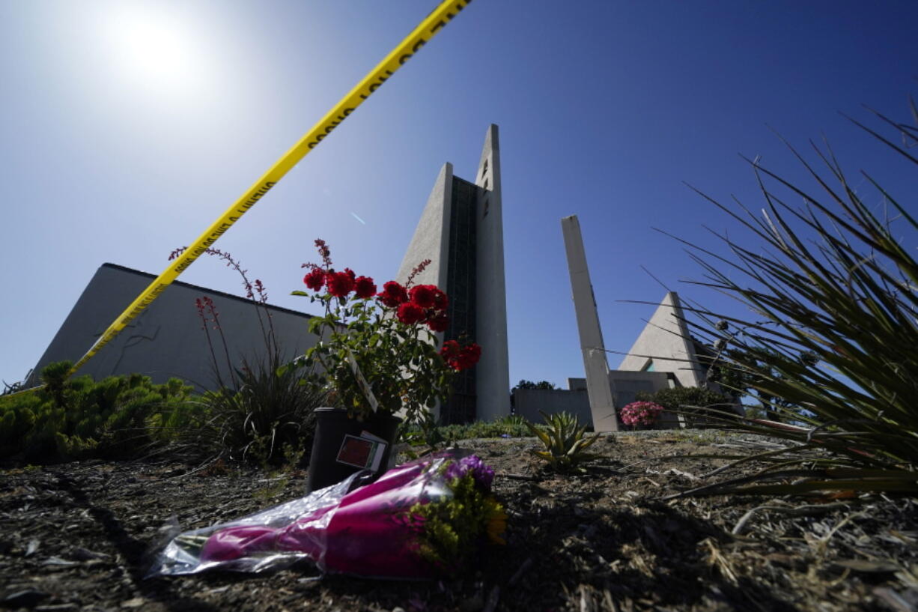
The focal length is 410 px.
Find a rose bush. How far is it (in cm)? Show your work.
Location: (381, 341)
Endpoints: (304, 282), (449, 390)
Apparent span = sqrt((449 - 304)**2 + (390 - 282)**2) = 181 px
Real span ~ 48.5 cm
Distance = focal length * real span / apparent span = 410 * 48.5 / 181 = 109.9 cm
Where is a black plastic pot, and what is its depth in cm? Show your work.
Location: (347, 446)
Endpoints: (308, 470), (397, 417)
Apparent span = sqrt((397 - 308)**2 + (470 - 417)**2) = 104 px
Real span ~ 26.4 cm
Distance = focal length * real span / apparent span = 410 * 26.4 / 104 = 104.1 cm
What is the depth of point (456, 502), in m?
0.752
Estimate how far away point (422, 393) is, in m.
1.086
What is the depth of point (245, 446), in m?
1.486
